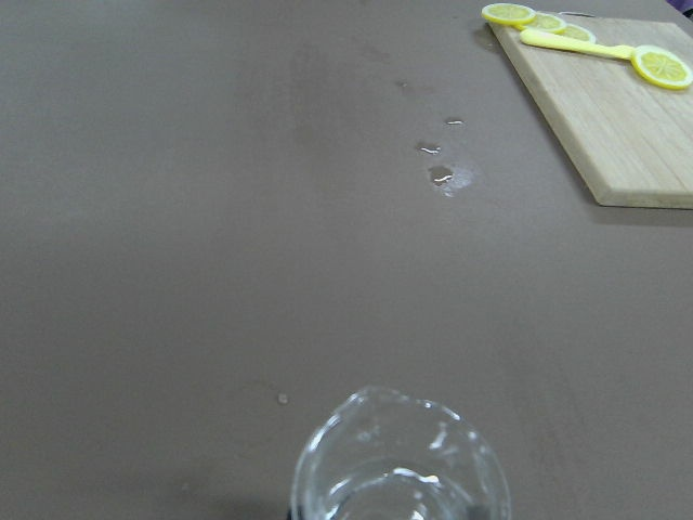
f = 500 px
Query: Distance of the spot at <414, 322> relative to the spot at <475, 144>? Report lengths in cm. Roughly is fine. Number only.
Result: 20
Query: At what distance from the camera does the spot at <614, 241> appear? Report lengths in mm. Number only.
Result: 348
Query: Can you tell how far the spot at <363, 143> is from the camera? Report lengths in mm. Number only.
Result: 394
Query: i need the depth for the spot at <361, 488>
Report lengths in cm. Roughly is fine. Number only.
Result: 21
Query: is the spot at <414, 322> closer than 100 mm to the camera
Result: No.
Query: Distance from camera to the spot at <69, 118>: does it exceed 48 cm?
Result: No.
